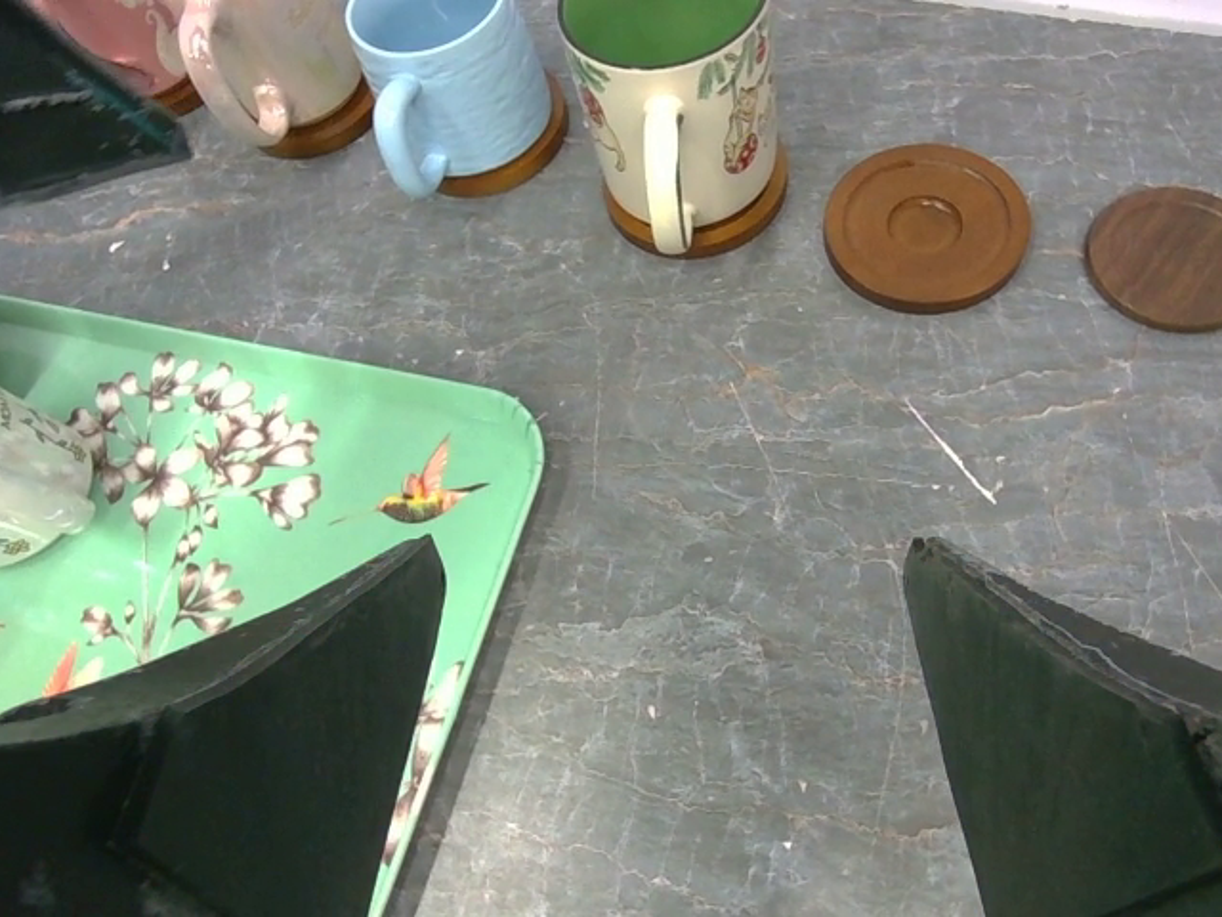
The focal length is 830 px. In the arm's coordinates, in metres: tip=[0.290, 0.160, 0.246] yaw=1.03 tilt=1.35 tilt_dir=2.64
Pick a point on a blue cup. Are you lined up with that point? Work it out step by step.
Blue cup: pixel (449, 62)
Spot straight below the gripper: (750, 736)
Offset right in the picture ~ -0.142 m
Offset up in the picture ~ 0.331 m
Picture right, in the arm's axes = (cos(yaw), sin(yaw)) = (cos(1.03), sin(1.03)) = (0.515, 0.857)
Picture up, in the arm's axes = (-sin(yaw), cos(yaw)) = (-0.857, 0.515)
Move = offset right * picture right + offset up * picture up = -0.142 * (0.515, 0.857) + 0.331 * (-0.857, 0.515) = (-0.357, 0.049) m
Goal = tip + move = (0.290, 0.160) + (-0.357, 0.049) = (-0.067, 0.209) m
Length of the move = sqrt((-0.357)**2 + 0.049**2) = 0.360 m
Lined up (within 0.02 m)? 0.360 >= 0.02, so no
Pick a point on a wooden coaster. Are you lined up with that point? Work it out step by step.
Wooden coaster: pixel (1175, 247)
Spot straight below the gripper: (750, 736)
Offset right in the picture ~ 0.230 m
Offset up in the picture ~ 0.237 m
Picture right, in the arm's axes = (cos(yaw), sin(yaw)) = (cos(1.03), sin(1.03)) = (0.515, 0.857)
Picture up, in the arm's axes = (-sin(yaw), cos(yaw)) = (-0.857, 0.515)
Move = offset right * picture right + offset up * picture up = 0.230 * (0.515, 0.857) + 0.237 * (-0.857, 0.515) = (-0.085, 0.319) m
Goal = tip + move = (0.290, 0.160) + (-0.085, 0.319) = (0.205, 0.479) m
Length of the move = sqrt((-0.085)**2 + 0.319**2) = 0.330 m
Lined up (within 0.02 m)? 0.330 >= 0.02, so no
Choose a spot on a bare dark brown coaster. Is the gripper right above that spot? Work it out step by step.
Bare dark brown coaster: pixel (928, 218)
Spot straight below the gripper: (750, 736)
Offset right in the picture ~ 0.109 m
Offset up in the picture ~ 0.269 m
Picture right, in the arm's axes = (cos(yaw), sin(yaw)) = (cos(1.03), sin(1.03)) = (0.515, 0.857)
Picture up, in the arm's axes = (-sin(yaw), cos(yaw)) = (-0.857, 0.515)
Move = offset right * picture right + offset up * picture up = 0.109 * (0.515, 0.857) + 0.269 * (-0.857, 0.515) = (-0.174, 0.232) m
Goal = tip + move = (0.290, 0.160) + (-0.174, 0.232) = (0.116, 0.392) m
Length of the move = sqrt((-0.174)**2 + 0.232**2) = 0.290 m
Lined up (within 0.02 m)? 0.290 >= 0.02, so no
